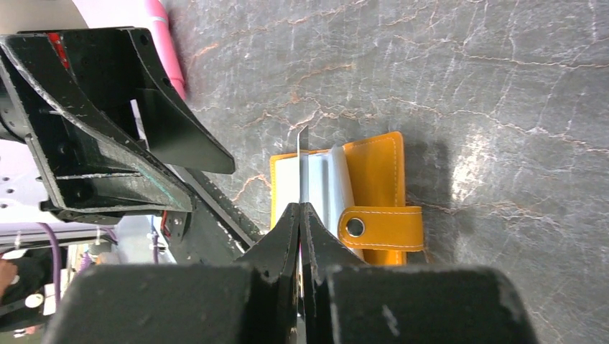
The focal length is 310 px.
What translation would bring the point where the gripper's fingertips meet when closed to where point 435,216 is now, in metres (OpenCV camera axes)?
(0.080, 0.008, 0.034)

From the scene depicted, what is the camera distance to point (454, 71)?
7.04 inches

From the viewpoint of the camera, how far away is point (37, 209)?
0.370 m

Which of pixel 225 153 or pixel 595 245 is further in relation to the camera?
pixel 225 153

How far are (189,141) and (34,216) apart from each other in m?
0.293

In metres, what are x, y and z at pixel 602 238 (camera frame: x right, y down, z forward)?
(0.127, 0.028, 0.131)

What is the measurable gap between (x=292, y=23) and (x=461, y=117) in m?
0.187

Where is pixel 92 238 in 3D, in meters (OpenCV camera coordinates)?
(-0.506, 0.157, 0.739)

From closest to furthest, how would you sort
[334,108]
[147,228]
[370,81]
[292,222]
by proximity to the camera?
1. [292,222]
2. [370,81]
3. [334,108]
4. [147,228]

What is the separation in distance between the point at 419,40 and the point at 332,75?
2.93 inches

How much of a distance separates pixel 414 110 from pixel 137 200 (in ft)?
0.596

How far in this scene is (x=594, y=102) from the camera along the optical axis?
13.4cm

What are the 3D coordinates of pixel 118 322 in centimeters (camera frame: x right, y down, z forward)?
(-1.8, 1.5, 3.0)

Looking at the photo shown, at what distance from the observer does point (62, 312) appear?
0.031m

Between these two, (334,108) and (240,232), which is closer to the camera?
(334,108)

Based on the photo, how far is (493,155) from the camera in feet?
0.533

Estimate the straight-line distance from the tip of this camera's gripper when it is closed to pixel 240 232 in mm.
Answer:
237

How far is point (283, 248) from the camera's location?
8.9 centimetres

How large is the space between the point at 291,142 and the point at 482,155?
6.31 inches

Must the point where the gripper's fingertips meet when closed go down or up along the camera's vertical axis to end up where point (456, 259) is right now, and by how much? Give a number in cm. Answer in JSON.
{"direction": "down", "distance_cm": 3.2}

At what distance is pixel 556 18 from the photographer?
145mm

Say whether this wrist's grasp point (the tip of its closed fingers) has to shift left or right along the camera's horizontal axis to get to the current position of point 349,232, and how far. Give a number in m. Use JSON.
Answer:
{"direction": "right", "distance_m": 0.025}

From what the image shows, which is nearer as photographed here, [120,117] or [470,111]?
[470,111]

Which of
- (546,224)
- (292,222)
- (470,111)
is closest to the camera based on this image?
(292,222)

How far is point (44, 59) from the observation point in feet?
0.520

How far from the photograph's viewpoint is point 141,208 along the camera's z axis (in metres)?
0.187

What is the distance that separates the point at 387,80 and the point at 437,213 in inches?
3.74
